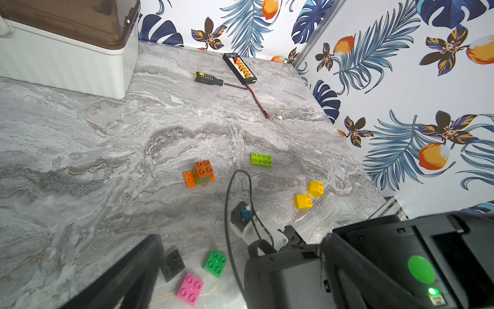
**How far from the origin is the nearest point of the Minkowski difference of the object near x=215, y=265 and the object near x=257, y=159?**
21.7 cm.

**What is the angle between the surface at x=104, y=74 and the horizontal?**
85°.

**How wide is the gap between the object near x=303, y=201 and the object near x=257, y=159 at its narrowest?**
10.0 cm.

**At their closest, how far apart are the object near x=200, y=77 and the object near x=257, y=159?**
21.2 cm.

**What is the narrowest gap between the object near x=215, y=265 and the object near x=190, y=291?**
1.7 cm.

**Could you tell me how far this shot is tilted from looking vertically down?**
40°.

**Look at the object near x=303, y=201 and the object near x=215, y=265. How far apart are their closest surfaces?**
22.6 cm.

